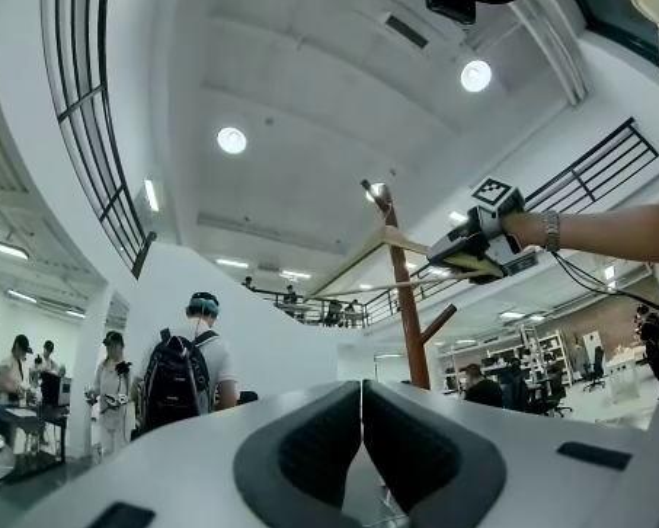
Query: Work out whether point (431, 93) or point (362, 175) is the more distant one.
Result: Point (362, 175).
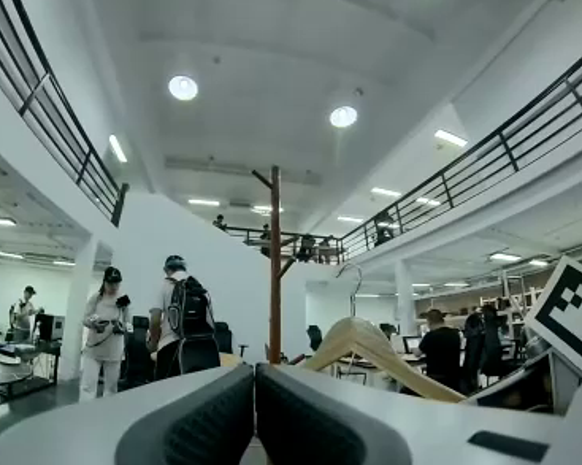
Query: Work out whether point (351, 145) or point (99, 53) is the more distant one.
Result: Point (351, 145).
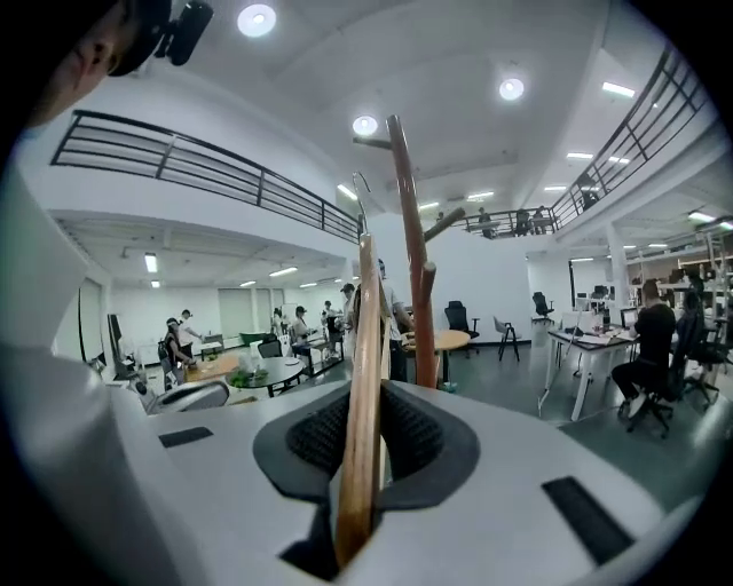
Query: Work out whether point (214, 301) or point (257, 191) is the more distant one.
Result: Point (214, 301).
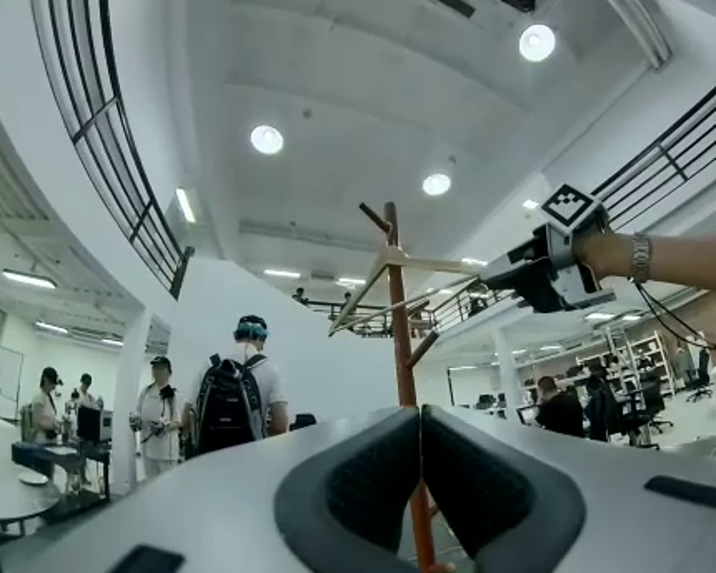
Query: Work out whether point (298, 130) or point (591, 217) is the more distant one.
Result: Point (298, 130).
